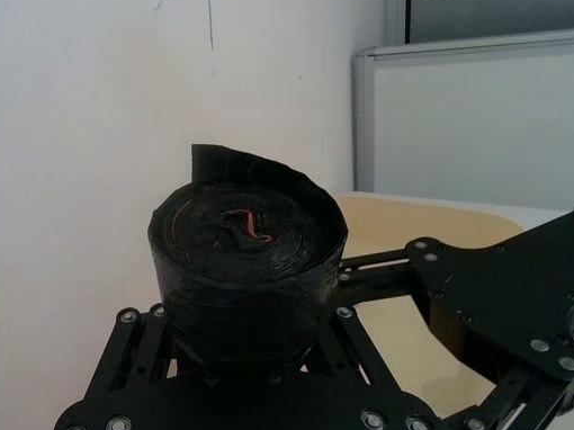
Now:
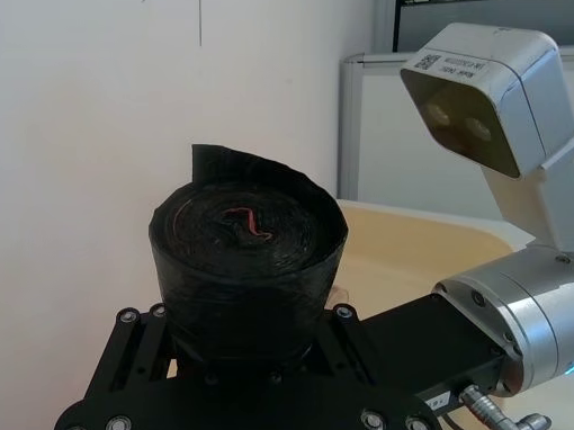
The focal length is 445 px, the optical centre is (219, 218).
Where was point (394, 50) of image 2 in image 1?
[406, 41]
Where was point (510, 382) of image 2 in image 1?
moved
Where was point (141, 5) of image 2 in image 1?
[155, 13]
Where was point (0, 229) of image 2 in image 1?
[37, 222]
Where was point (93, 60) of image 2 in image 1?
[114, 66]
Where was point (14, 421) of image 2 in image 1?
[53, 400]
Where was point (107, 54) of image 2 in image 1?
[126, 60]
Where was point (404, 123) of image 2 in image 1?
[418, 113]
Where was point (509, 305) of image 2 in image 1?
moved
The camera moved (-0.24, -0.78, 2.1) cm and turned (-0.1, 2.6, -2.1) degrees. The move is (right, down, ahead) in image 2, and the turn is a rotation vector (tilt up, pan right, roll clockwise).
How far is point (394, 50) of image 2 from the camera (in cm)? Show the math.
Same point in image 1: (406, 41)
Lens distortion: small
With the camera's turn undone = (406, 41) rotated by (0.1, -2.6, 2.1) degrees = (389, 50)
Disparity in x = 389 - 394 = -5 px, too small to triangulate
Depth ≈ 107.4 cm
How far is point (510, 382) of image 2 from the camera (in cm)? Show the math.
Same point in image 1: it moved, so can't triangulate
Depth ≈ 17.8 cm
